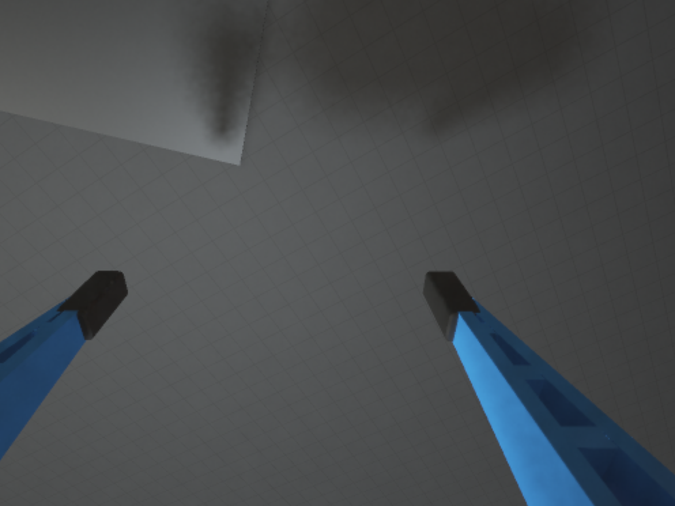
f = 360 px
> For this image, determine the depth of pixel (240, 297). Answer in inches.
8.9 in
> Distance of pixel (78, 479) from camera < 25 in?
yes
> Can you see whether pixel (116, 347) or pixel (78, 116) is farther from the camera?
pixel (116, 347)
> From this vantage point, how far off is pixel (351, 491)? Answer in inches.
12.7 in
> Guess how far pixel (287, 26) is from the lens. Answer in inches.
6.4 in
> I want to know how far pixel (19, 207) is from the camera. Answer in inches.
7.2 in
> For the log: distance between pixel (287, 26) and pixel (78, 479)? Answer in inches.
14.4 in
